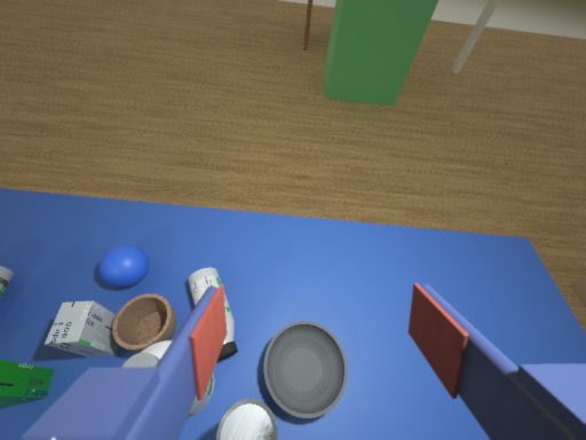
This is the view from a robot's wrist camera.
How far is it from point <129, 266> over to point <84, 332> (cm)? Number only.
10.4
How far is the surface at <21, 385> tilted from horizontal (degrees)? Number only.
90
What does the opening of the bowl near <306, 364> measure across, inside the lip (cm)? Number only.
10.4
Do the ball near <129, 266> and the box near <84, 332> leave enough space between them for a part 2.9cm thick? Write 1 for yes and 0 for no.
1
